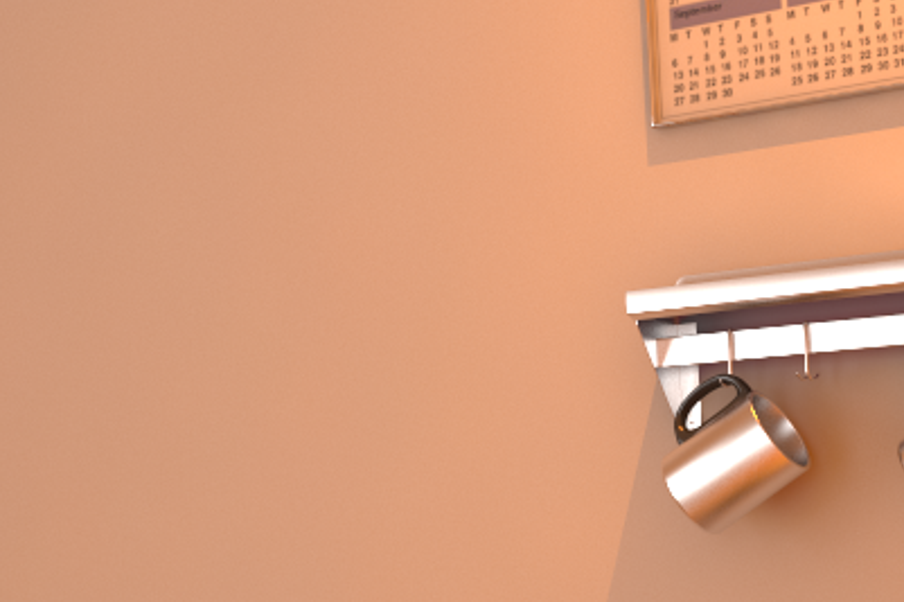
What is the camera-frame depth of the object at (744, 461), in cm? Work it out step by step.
Edge pixels: (671, 494), (782, 411)
Physical size across the line of sight: about 9.6 cm
Size in pixels = sqrt((782 - 671)^2 + (494 - 411)^2) = 139 px
Focal length: about 2000 px
Depth = focal length * physical size / size in pixels = 2000 * 9.6 / 139 = 138.1 cm
